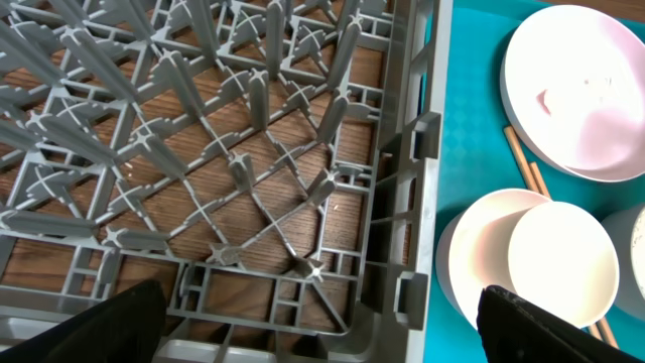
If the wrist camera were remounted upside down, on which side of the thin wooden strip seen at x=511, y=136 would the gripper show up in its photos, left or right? right
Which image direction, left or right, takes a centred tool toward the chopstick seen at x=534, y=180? right
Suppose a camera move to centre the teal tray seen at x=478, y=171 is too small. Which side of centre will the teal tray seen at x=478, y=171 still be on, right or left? right
